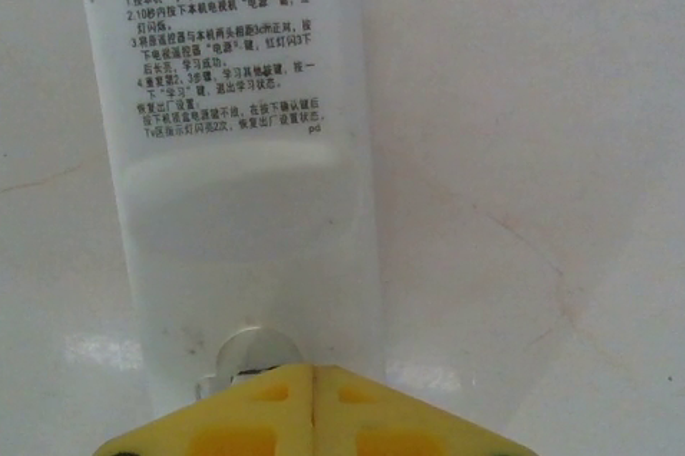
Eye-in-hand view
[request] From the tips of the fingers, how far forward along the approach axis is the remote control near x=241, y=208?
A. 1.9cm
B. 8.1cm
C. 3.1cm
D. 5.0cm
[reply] A
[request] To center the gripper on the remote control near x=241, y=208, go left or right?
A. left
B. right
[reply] A
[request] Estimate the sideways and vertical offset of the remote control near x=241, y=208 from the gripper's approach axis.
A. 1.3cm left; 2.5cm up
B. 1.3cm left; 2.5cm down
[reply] A
